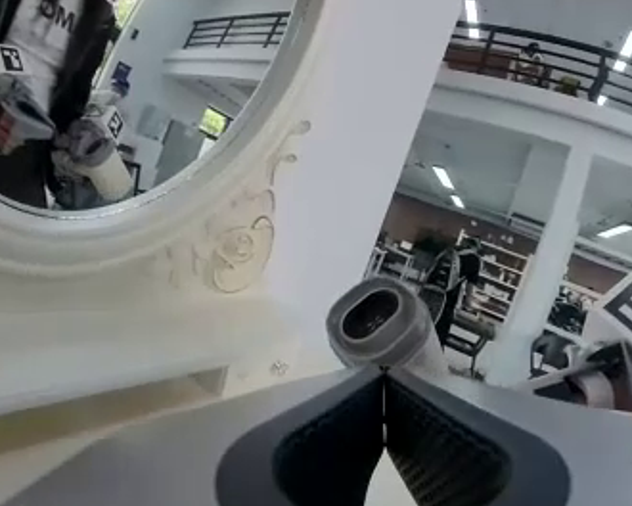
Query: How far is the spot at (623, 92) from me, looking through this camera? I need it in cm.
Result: 170.1 cm from the camera.
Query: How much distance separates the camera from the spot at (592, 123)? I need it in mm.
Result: It's roughly 1623 mm from the lens.
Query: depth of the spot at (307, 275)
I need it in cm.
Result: About 66.6 cm.
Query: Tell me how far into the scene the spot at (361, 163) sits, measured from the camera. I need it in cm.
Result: Roughly 67.8 cm.
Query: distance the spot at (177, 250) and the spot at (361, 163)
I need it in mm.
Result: It comes to 466 mm.
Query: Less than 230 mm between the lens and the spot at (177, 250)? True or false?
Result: false
